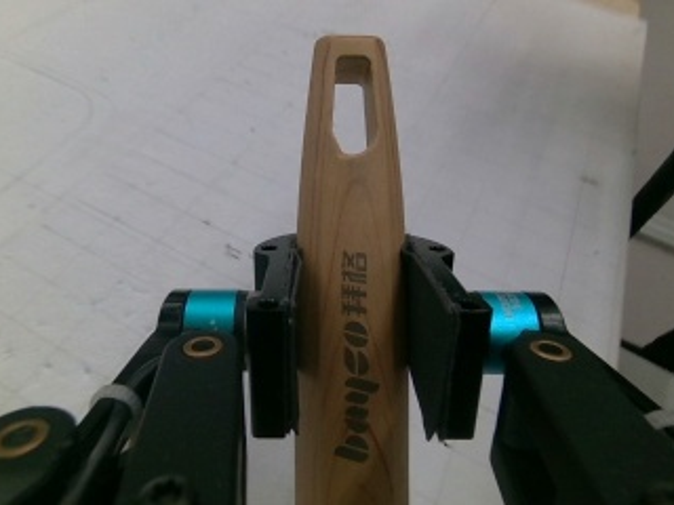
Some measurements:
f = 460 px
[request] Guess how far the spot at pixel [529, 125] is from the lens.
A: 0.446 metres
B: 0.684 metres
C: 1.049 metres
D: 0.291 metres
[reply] D
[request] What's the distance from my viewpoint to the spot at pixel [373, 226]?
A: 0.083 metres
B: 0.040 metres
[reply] A
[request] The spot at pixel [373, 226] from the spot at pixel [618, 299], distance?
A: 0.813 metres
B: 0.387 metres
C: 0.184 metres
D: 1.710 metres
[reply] C
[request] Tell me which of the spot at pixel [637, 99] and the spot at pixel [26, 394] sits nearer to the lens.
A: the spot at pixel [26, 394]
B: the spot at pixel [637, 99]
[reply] A
